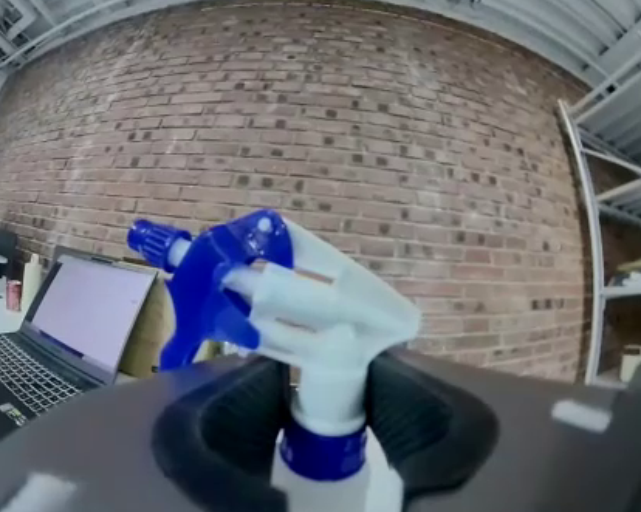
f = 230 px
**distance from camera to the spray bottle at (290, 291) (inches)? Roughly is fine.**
3 in.

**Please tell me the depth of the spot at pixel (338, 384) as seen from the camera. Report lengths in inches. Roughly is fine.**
Approximately 3 in.

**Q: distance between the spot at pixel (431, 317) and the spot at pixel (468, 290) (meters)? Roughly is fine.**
Just about 0.16 m.

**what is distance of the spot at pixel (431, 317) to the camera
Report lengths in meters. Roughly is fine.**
That's 0.69 m.

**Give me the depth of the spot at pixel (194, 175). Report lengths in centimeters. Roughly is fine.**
It's 70 cm away.

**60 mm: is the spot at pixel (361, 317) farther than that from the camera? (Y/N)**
Y

